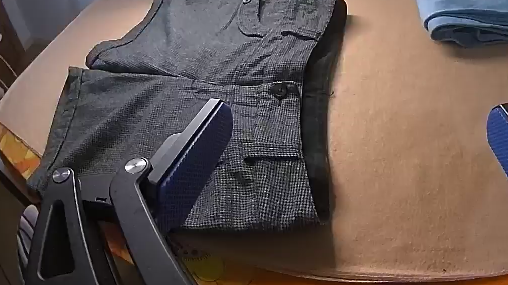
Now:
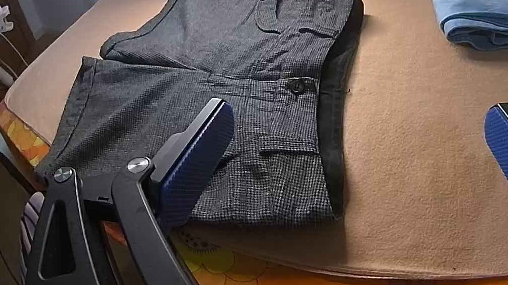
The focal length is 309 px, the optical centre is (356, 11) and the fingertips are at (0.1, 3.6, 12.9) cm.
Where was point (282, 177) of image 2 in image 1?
[266, 183]
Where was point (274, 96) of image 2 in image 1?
[257, 101]
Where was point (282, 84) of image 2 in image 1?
[265, 89]
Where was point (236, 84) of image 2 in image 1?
[220, 90]
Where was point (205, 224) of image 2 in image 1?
[193, 232]
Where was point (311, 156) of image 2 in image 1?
[295, 161]
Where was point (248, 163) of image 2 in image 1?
[233, 170]
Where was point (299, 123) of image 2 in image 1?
[283, 128]
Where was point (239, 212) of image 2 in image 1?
[226, 220]
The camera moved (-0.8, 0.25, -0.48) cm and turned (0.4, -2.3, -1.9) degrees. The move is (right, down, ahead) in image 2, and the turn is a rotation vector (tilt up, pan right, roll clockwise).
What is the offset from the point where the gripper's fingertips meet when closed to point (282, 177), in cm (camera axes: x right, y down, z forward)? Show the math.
Same point in image 1: (266, 183)
Lens distortion: too large to triangulate
Estimated depth ≈ 23.9 cm
Right of the camera ≈ -6.6 cm
Down from the camera ≈ 14.7 cm
From the fingertips = (right, down, depth) - fingertips = (-6.6, 14.7, 23.9) - (0.1, 3.6, 12.9) = (-6.7, 11.1, 11.0) cm
Between the fingers? no
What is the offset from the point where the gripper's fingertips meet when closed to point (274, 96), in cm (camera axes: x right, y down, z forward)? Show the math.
Same point in image 1: (257, 101)
Lens distortion: small
With the camera's turn undone = (257, 101) rotated by (-0.4, 2.3, 1.9) degrees = (267, 99)
Parallax in x = 267 - 274 = -7 px, too small to triangulate
Estimated depth ≈ 34.0 cm
Right of the camera ≈ -9.5 cm
Down from the camera ≈ 9.9 cm
From the fingertips = (right, down, depth) - fingertips = (-9.5, 9.9, 34.0) - (0.1, 3.6, 12.9) = (-9.6, 6.3, 21.1) cm
Between the fingers? no
